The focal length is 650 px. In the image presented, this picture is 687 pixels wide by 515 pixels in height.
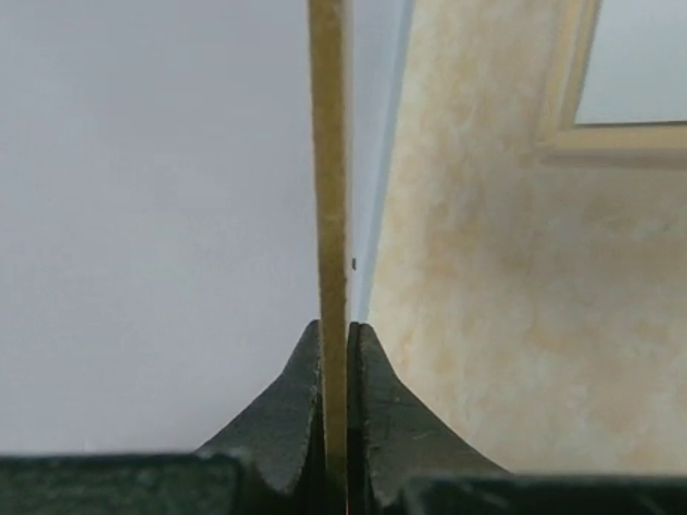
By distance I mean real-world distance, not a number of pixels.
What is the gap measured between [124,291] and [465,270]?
300 millimetres

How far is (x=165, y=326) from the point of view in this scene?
585 mm

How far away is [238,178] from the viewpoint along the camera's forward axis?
2.028 feet

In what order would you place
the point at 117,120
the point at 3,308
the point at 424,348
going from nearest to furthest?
the point at 3,308 → the point at 117,120 → the point at 424,348

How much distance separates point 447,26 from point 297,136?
7.32 inches

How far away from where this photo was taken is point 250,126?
0.62 m

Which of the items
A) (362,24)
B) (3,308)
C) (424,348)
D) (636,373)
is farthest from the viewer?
(362,24)

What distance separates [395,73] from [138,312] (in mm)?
366

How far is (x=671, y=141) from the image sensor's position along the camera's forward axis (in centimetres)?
43.4

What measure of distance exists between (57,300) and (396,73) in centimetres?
41.1

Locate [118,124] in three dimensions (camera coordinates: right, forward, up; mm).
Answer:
(-193, 552, 114)

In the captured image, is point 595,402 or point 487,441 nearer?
point 595,402

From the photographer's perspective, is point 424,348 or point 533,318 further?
point 424,348

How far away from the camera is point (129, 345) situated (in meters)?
0.57

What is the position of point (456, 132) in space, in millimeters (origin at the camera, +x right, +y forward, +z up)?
(107, 612, 119)

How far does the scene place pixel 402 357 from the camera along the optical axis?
24.54 inches

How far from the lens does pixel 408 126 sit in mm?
672

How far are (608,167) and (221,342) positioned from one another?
37.4 cm

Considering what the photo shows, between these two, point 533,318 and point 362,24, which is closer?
point 533,318

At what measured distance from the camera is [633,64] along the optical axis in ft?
1.55

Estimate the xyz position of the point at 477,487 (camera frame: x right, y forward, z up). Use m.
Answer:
(0.007, 0.033, -0.012)

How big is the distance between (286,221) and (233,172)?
74mm

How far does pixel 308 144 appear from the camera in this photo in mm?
659
